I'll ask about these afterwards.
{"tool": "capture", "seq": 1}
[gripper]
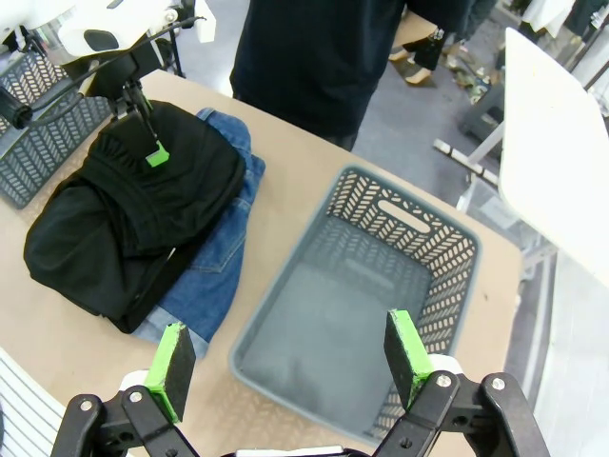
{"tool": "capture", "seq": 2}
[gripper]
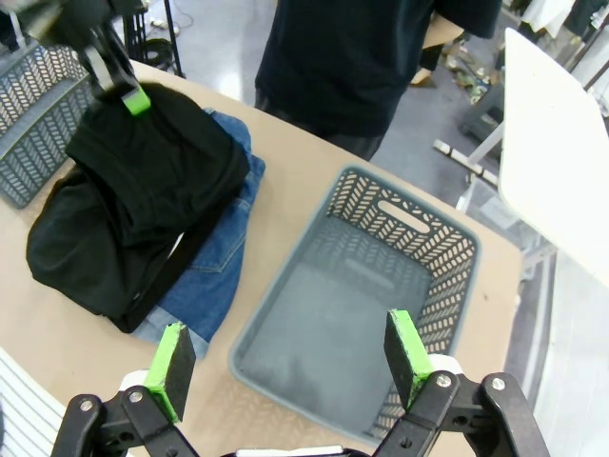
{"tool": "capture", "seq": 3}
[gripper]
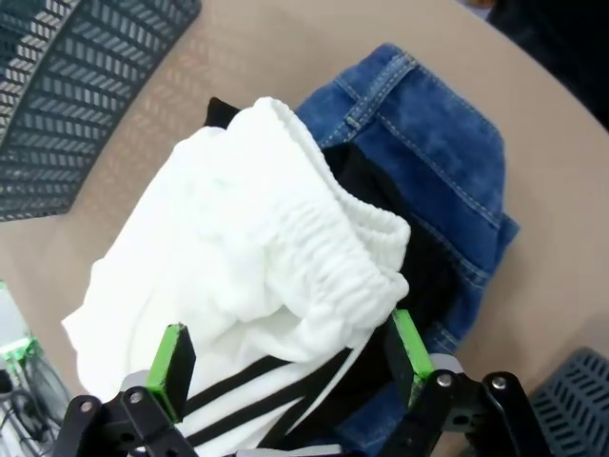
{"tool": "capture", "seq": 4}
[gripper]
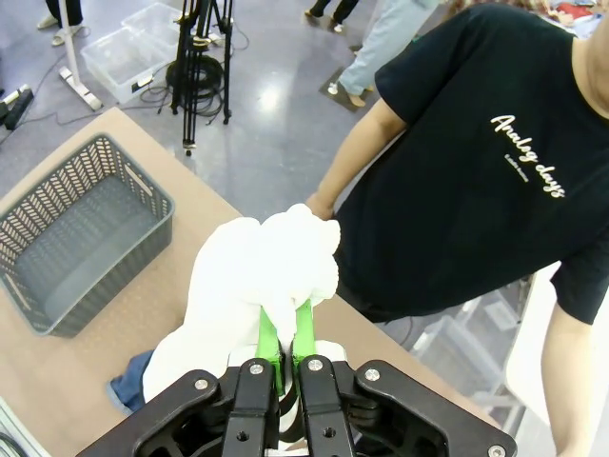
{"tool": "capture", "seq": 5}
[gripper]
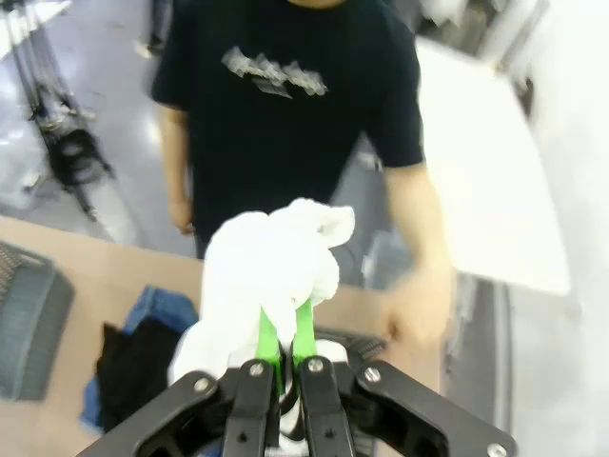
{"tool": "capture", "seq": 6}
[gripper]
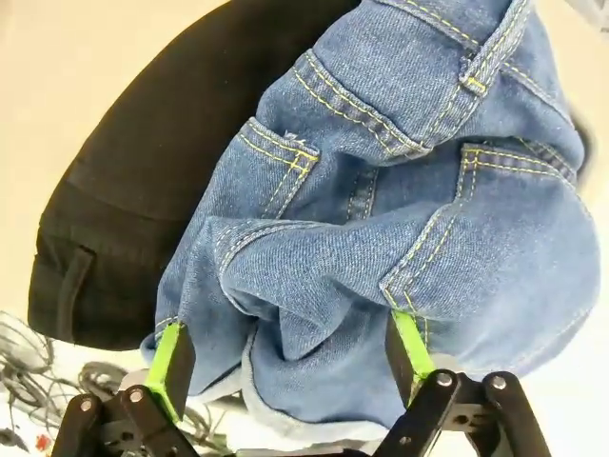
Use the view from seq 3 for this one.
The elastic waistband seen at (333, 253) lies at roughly 12.5 centimetres from the camera.
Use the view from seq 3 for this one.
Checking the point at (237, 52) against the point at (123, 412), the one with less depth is the point at (123, 412).
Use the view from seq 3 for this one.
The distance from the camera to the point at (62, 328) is 34.4 centimetres.
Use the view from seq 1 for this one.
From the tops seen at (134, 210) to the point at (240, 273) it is 18.1 centimetres.
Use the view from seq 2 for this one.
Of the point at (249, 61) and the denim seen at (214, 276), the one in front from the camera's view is the denim seen at (214, 276).
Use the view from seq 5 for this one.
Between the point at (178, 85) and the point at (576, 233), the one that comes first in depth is the point at (178, 85).
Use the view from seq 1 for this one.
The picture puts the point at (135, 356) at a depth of 40.5 centimetres.
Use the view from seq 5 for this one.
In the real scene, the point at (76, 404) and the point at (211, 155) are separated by 58.5 centimetres, point to point.
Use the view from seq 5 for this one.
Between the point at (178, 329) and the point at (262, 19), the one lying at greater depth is the point at (178, 329).
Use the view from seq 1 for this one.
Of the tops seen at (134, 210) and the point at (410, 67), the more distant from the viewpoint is the point at (410, 67).
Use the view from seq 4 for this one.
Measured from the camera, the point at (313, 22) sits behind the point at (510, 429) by 89.2 centimetres.
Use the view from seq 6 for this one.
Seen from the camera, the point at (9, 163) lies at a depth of 27.7 centimetres.
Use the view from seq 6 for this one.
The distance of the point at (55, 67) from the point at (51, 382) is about 78.9 centimetres.
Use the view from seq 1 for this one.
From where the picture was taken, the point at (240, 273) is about 48.4 centimetres away.
